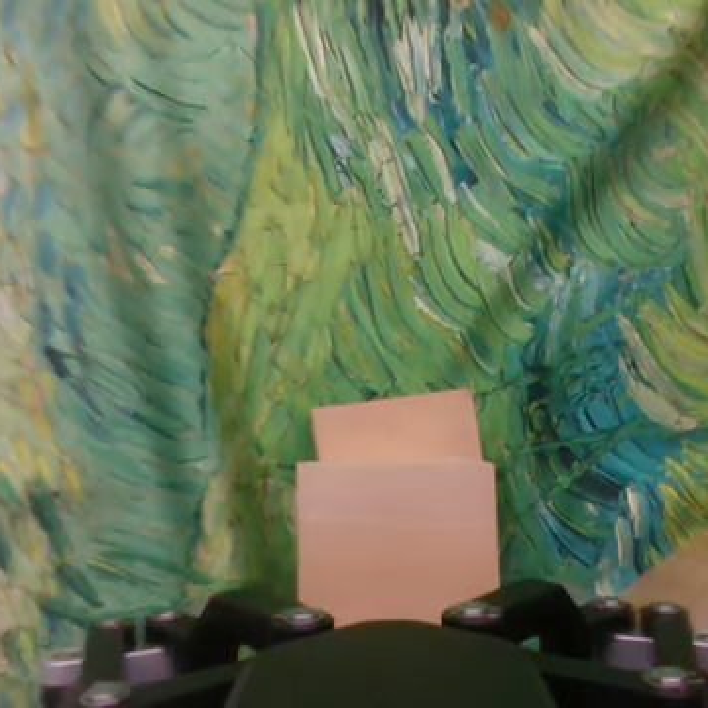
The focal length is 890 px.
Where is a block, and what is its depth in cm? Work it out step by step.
Position in the image: (394, 518)
Edge pixels: (298, 544), (497, 540)
Span in pixels = sqrt((497 - 298)^2 + (544 - 540)^2) = 199 px
Physical span: about 7.1 cm
Depth = focal length * physical span / span in pixels = 890 * 7.1 / 199 = 31.8 cm
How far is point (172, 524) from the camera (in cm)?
36.8
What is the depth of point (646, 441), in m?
0.400
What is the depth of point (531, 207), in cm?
39.5
